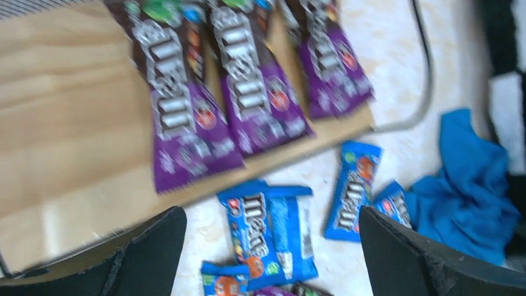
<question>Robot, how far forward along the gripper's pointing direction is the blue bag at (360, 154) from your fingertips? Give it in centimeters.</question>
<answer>21.4 cm</answer>
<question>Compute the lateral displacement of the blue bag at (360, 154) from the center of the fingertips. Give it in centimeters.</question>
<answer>right 12.4 cm</answer>
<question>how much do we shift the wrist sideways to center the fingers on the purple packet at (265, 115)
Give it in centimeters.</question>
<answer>left 0.5 cm</answer>
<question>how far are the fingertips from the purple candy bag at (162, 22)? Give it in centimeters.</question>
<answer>13.4 cm</answer>
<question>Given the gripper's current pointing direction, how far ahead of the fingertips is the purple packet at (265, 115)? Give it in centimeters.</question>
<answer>9.0 cm</answer>
